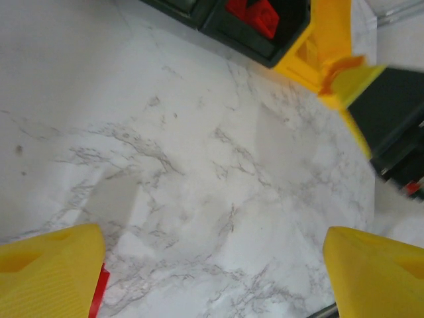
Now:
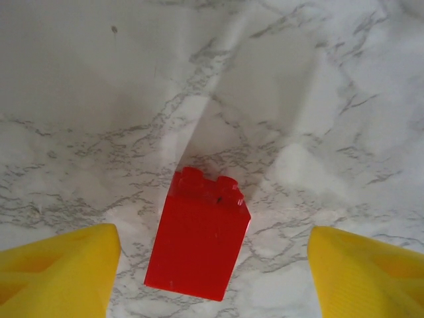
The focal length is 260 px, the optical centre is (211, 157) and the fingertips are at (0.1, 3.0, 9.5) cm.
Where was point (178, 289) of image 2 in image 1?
out of view
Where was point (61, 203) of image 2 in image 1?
out of view
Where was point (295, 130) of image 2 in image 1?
[128, 224]
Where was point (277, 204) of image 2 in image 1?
[118, 268]
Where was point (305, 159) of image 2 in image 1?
[133, 240]
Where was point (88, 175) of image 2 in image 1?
out of view
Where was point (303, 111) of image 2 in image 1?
[132, 214]
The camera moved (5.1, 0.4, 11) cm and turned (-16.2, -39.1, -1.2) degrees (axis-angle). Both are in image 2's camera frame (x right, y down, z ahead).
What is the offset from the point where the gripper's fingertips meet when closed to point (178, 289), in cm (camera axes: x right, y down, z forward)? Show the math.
In image 1: out of view, so can't triangulate
Depth by eye ~ 10.0 cm
Right of the camera = (x - centre x) * depth / focal length = (178 - 211) * 10.0 / 260 = -1.3 cm
Down from the camera = (y - centre y) * depth / focal length = (289 - 157) * 10.0 / 260 = 5.1 cm
From the fingertips = (right, down, depth) - fingertips = (-1.3, 5.1, 10.0) - (0.1, 3.0, 9.5) = (-1.4, 2.1, 0.5) cm
Would closing now pinch that exact spot? no
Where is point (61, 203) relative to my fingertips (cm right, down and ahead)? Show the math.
In image 1: out of view, so can't triangulate
Depth by eye ~ 12.2 cm
Right of the camera = (x - centre x) * depth / focal length = (61 - 211) * 12.2 / 260 = -7.0 cm
Down from the camera = (y - centre y) * depth / focal length = (203 - 157) * 12.2 / 260 = 2.2 cm
From the fingertips = (right, down, depth) - fingertips = (-7.0, 2.2, 12.2) - (0.1, 3.0, 9.5) = (-7.1, -0.8, 2.7) cm
Would closing now pinch that exact spot? no
